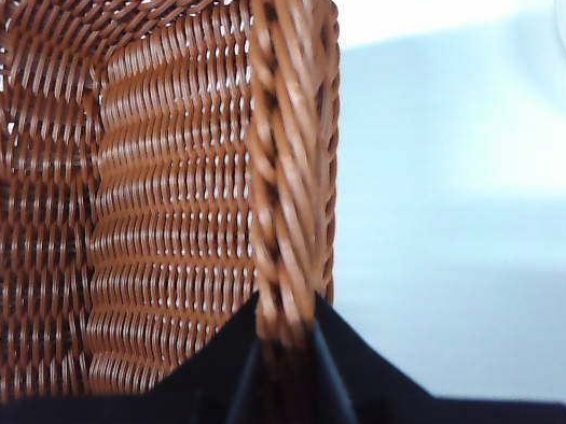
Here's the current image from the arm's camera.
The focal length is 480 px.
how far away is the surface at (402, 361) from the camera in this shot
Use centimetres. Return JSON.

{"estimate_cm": 27.7}

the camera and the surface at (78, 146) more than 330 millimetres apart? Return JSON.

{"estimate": false}

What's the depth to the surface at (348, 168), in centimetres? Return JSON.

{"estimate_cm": 33.6}

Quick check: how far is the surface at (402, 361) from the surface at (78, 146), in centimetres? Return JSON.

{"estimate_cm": 21.3}

